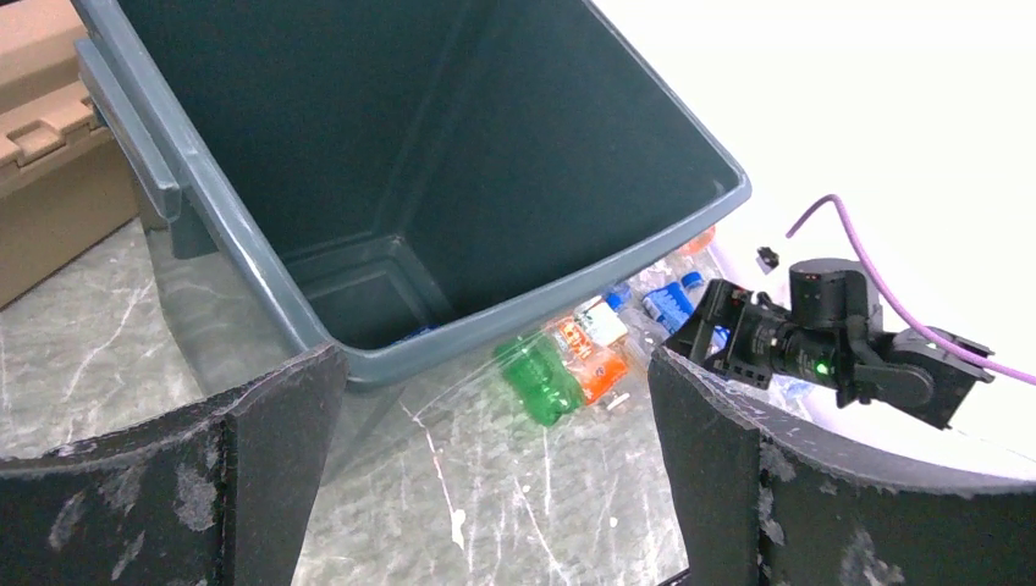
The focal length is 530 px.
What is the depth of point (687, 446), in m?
0.117
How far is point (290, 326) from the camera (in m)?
0.156
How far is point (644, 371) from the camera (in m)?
0.694
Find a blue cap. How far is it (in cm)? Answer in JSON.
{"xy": [692, 281], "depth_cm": 79.7}
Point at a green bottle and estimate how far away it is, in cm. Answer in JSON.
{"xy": [538, 375], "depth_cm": 56.5}
